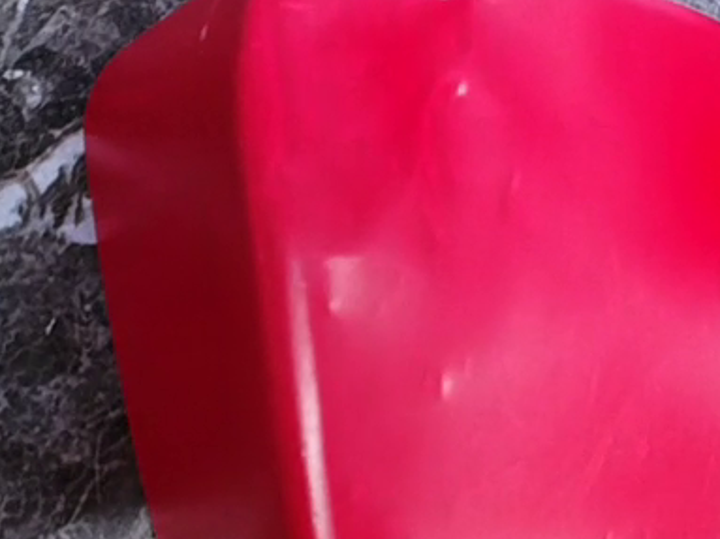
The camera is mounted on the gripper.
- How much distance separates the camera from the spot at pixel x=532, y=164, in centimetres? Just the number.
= 9.5
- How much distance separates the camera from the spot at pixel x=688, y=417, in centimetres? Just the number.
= 14.0
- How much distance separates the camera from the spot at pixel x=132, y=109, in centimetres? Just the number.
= 9.3
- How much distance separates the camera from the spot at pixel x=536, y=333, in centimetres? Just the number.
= 9.9
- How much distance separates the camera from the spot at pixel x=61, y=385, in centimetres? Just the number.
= 11.2
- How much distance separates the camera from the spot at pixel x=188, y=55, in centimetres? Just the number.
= 7.8
